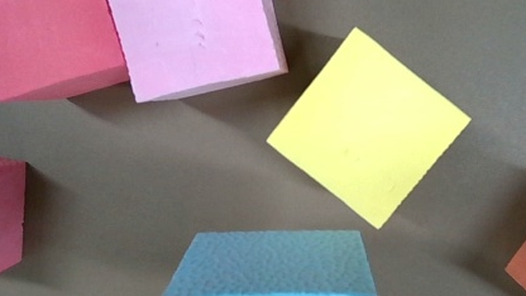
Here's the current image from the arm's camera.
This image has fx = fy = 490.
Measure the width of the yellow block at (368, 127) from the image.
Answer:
0.06 meters
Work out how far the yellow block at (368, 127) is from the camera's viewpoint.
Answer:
0.20 meters
